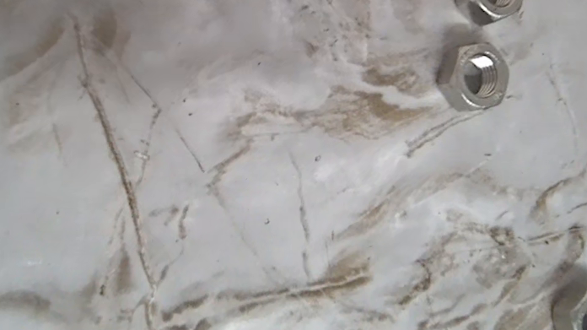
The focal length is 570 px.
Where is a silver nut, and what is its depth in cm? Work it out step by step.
Position in the image: (473, 78)
Opposite edges: (438, 80), (508, 72)
Size in pixels = sqrt((508 - 438)^2 + (80 - 72)^2) = 70 px
True size: about 2.8 cm
Depth = focal length * true size / size in pixels = 570 * 2.8 / 70 = 22.8 cm
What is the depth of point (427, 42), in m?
0.230
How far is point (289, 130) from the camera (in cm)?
21.4
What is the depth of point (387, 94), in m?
0.225
